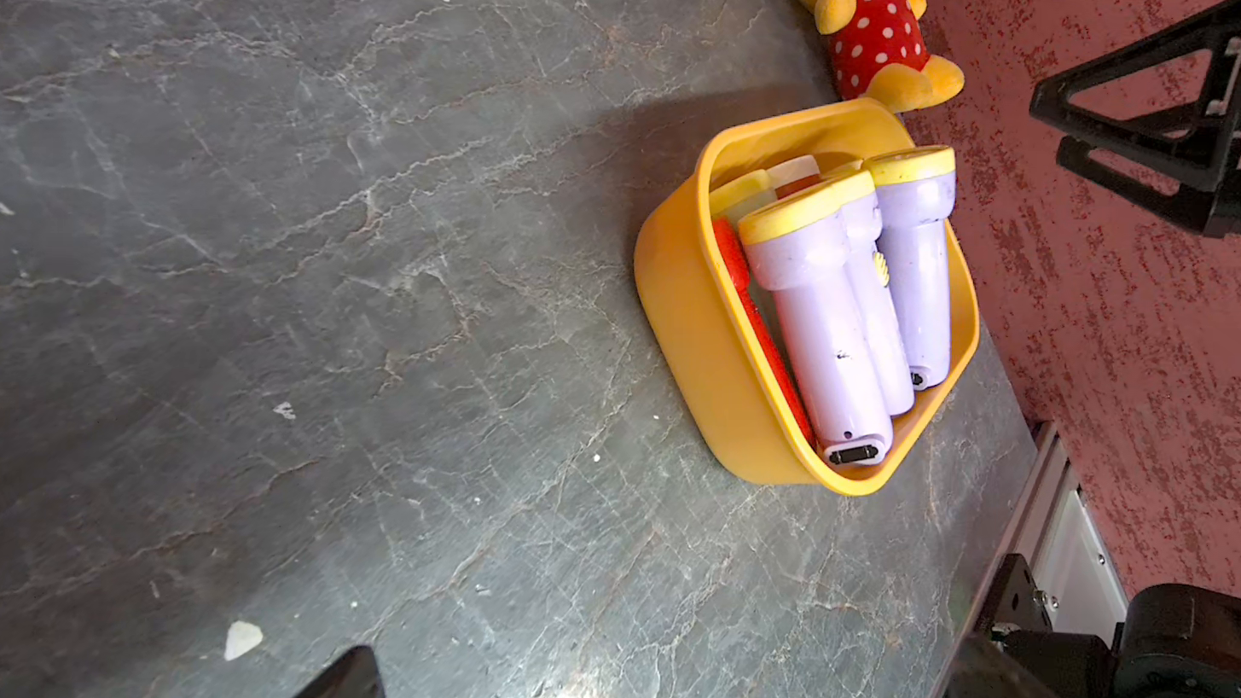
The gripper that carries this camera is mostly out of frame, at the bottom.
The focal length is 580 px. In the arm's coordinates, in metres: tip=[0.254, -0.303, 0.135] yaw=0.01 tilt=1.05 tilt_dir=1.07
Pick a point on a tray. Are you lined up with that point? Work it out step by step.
Tray: at (687, 334)
Going straight down, the gripper lands at: (419, 635)
Offset right in the image ≈ 0.088 m
Offset up in the image ≈ 0.110 m
Image right, in the arm's axes = (cos(yaw), sin(yaw)) = (cos(0.01), sin(0.01)) = (1.000, 0.010)
Image up, in the arm's axes = (-sin(yaw), cos(yaw)) = (-0.010, 1.000)
Move = offset right × image right + offset up × image up = 0.088 × (1.000, 0.010) + 0.110 × (-0.010, 1.000) = (0.087, 0.111) m
Goal = tip + move = (0.254, -0.303) + (0.087, 0.111) = (0.341, -0.192) m
Distance to move = √(0.087² + 0.111²) = 0.141 m
Lined up (within 0.02 m)? 0.141 ≥ 0.02, so no
